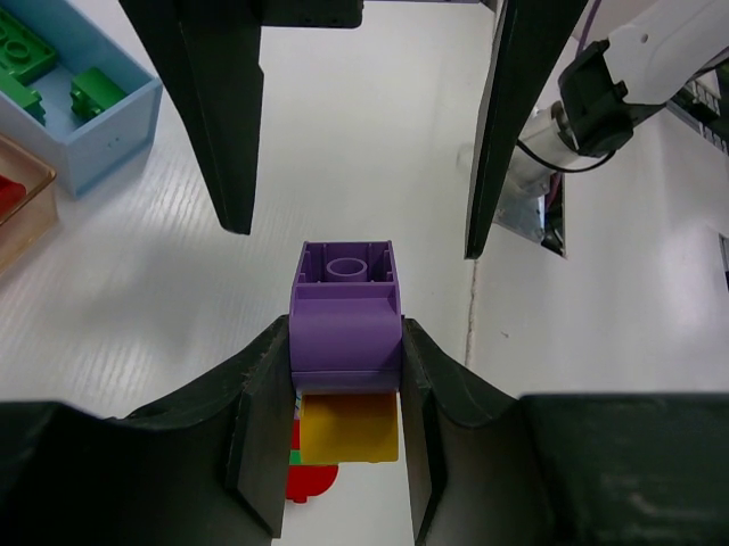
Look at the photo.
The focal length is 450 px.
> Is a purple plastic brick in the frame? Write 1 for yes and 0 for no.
1
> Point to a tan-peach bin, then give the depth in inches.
(25, 218), 9.8 inches
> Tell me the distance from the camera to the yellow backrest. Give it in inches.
I don't see a yellow backrest.
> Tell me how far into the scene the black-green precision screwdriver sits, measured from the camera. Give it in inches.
I don't see a black-green precision screwdriver.
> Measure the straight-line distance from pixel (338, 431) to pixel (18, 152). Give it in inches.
roughly 9.4 inches
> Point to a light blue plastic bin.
(108, 131)
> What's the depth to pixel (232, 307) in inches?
roughly 13.1 inches
